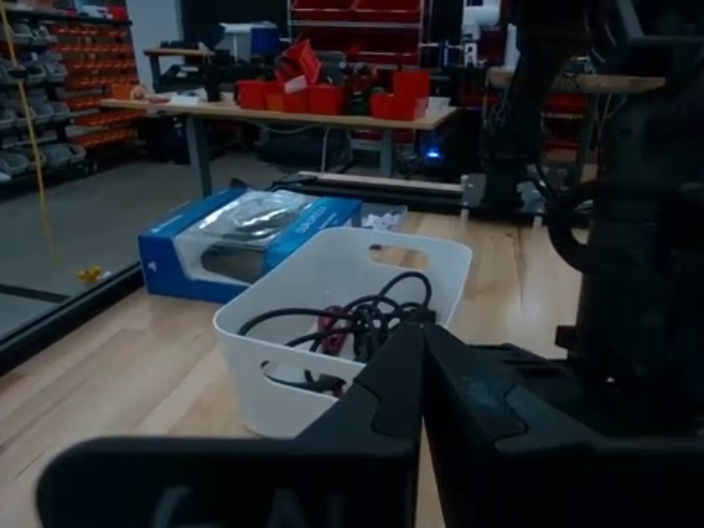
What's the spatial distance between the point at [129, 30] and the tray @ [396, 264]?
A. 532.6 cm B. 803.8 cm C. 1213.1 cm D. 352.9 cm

A

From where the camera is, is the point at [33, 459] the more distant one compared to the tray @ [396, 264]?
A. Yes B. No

B

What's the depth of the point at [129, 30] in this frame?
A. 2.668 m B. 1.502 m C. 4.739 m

C

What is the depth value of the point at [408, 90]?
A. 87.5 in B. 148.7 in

A

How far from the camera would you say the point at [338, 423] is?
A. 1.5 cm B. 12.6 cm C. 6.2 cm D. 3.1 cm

C

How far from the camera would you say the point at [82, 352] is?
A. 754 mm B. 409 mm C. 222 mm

B

